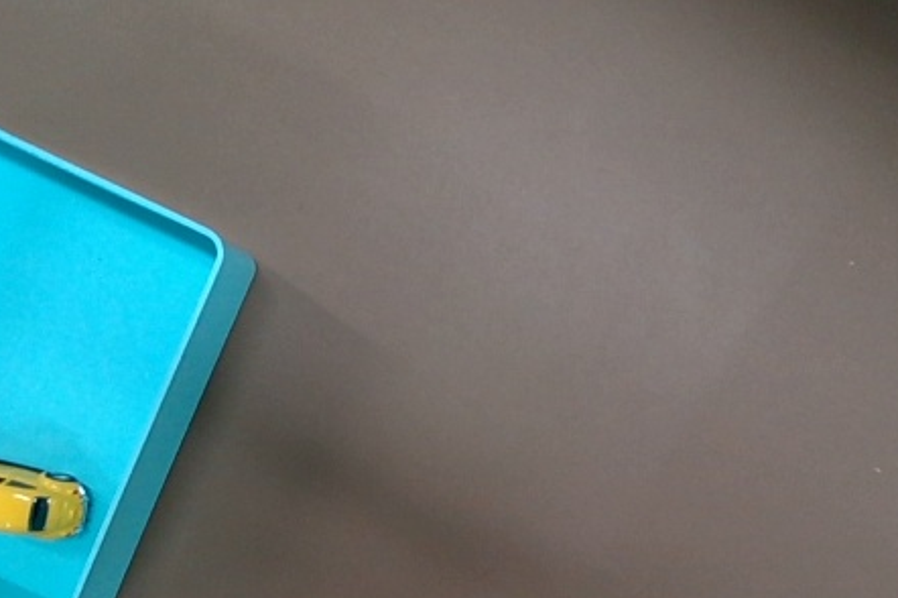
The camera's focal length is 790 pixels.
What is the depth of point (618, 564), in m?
0.585
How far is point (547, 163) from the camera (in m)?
0.555
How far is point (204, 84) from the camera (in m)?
0.554
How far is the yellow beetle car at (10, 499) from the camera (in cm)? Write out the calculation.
Physical span ~ 4.9 cm
Edge pixels: (3, 531), (19, 464)
Span in pixels = sqrt((19 - 3)**2 + (531 - 464)**2) = 69 px
Distance = focal length * physical span / span in pixels = 790 * 4.9 / 69 = 56.1 cm
